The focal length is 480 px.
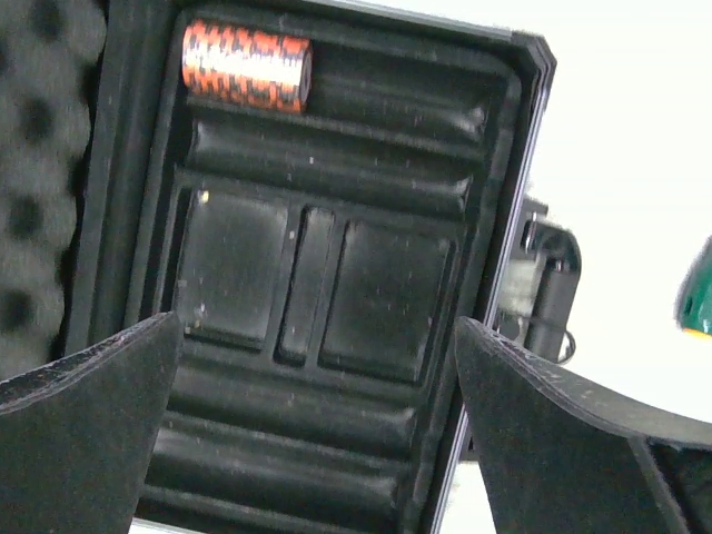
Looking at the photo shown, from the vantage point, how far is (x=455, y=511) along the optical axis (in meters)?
0.33

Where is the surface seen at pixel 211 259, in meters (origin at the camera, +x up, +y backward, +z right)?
(0.005, -0.305, -0.093)

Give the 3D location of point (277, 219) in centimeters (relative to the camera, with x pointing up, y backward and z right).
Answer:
(3.0, -30.1, -5.0)

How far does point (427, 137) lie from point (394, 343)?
0.423 ft

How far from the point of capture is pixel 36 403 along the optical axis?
0.253 feet

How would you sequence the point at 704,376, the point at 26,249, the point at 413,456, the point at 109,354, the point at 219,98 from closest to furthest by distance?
1. the point at 109,354
2. the point at 26,249
3. the point at 219,98
4. the point at 413,456
5. the point at 704,376

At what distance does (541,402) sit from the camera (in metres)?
0.09

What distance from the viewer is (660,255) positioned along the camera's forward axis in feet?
1.03

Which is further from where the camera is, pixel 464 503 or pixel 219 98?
pixel 464 503

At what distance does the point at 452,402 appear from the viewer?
0.925 feet

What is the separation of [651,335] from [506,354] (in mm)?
265

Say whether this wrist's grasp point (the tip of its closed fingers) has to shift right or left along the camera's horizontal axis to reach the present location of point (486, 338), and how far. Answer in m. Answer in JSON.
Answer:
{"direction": "right", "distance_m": 0.045}

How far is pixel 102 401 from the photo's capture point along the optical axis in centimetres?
9.9

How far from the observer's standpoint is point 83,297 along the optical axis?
0.26 m

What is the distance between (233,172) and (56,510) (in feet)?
0.78

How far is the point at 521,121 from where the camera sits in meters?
0.27

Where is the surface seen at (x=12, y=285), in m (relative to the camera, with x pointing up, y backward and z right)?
(-0.010, -0.243, -0.181)

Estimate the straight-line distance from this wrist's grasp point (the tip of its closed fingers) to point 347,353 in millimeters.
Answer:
165

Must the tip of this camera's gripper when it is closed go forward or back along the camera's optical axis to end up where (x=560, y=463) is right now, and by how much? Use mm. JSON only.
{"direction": "back", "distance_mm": 67}

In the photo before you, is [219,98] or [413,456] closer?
[219,98]

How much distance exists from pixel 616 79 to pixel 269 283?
0.829 feet

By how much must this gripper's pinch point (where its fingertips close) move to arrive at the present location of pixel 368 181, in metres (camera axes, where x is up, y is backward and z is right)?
(0.071, -0.149, 0.020)

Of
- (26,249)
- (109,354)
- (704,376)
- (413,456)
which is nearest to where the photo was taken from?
(109,354)

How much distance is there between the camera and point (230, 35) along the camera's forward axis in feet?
0.85

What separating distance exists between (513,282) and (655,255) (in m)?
0.10

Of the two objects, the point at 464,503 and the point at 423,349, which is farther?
the point at 464,503

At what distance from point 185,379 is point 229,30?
8.34 inches
